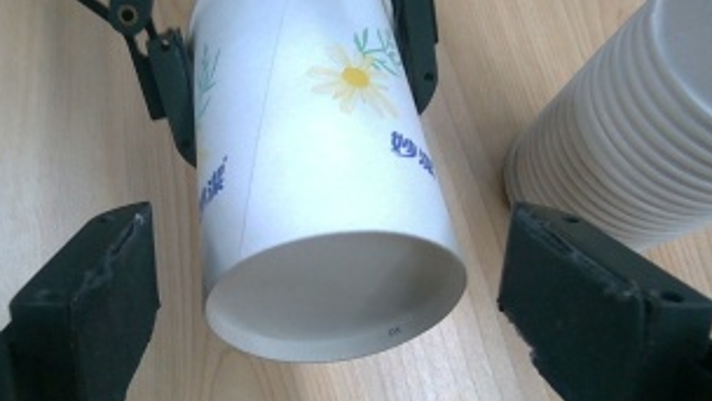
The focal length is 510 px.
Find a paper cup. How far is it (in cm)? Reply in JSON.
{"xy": [336, 268], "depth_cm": 9.6}
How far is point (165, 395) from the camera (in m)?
0.20
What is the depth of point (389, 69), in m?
0.11
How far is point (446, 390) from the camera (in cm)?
20.0
